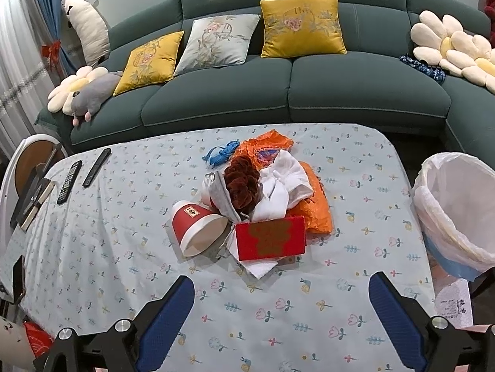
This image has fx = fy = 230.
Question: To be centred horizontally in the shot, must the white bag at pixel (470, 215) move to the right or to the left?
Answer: left

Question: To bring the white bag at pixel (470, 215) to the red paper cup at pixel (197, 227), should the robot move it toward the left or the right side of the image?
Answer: left

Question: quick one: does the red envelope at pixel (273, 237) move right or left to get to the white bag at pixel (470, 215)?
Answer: right

